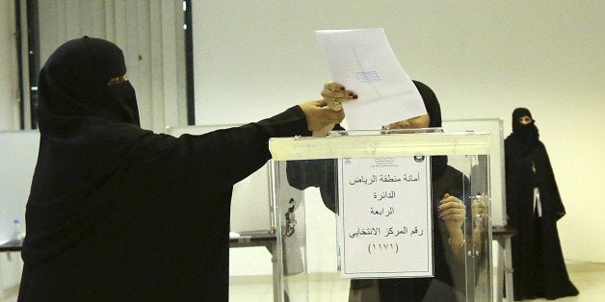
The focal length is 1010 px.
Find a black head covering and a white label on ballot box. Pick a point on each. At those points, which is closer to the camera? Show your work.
Black head covering: at (79, 140), depth ~ 281.6 cm
White label on ballot box: at (385, 217), depth ~ 223.7 cm
Compare the depths: 223.7 < 281.6
Closer: white label on ballot box
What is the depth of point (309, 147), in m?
2.258
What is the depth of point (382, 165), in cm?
223.2
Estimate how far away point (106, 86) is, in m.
3.005
